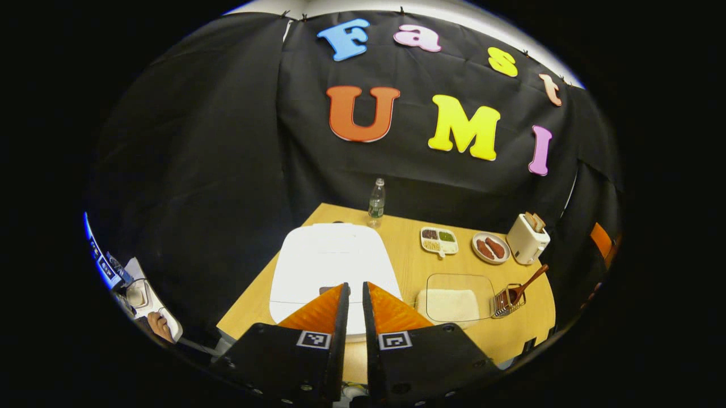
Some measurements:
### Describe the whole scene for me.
A fisheye view looks over a gripper with two orange-tipped fingers carrying square markers, pointed at a light wood table. On the table are a large white item, a clear bottle, a divided dish, a plate of reddish-brown food, a toaster and a few other items. Behind it hangs a black curtain with colorful letters on it.

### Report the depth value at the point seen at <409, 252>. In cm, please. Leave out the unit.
61.3

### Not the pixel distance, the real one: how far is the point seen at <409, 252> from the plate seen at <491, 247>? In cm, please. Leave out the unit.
37.8

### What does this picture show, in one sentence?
A gripper facing a wooden table set with kitchen items, in front of a black curtain decorated with colorful letters.

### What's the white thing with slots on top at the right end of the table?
A toaster

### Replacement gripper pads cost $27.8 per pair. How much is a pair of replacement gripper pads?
$27.8

